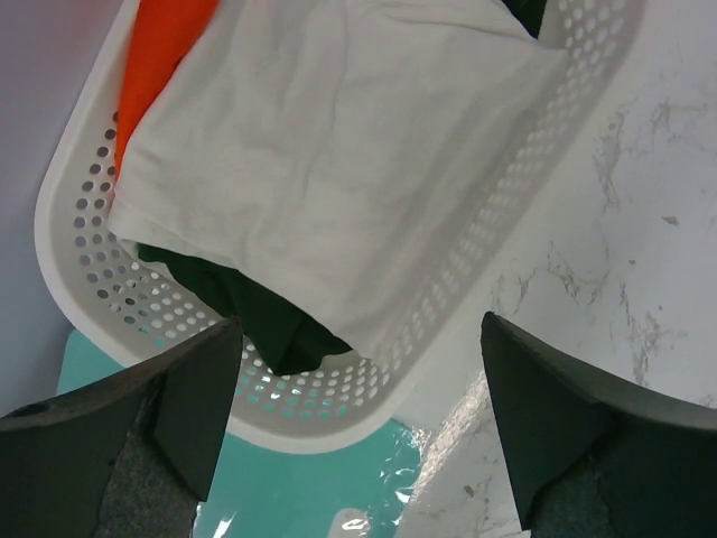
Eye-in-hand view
Prompt: how far from the laundry basket at pixel (132, 311) are the gripper tips right now
Response: around 20.0 centimeters

